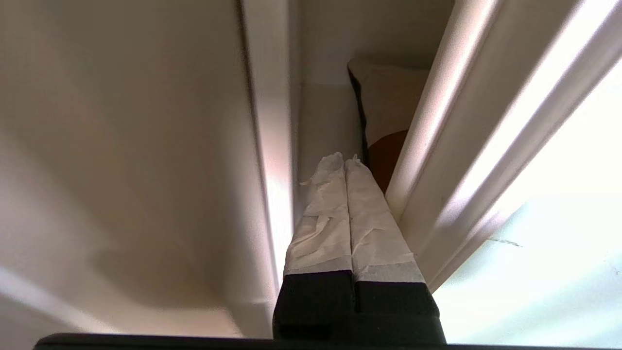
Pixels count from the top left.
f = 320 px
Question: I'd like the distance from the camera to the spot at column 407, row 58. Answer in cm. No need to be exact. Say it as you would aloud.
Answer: sixty-six centimetres

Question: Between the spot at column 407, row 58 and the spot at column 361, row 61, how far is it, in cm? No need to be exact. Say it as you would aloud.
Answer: ten centimetres

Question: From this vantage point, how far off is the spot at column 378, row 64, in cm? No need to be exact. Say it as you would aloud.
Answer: sixty-five centimetres

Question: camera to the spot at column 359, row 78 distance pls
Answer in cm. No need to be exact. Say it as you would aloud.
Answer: sixty-three centimetres

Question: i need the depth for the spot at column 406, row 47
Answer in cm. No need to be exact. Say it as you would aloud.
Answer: sixty-four centimetres

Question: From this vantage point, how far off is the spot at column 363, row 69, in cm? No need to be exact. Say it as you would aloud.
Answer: sixty-four centimetres

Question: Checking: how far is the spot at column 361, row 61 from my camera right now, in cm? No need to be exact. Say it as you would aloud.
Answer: sixty-five centimetres

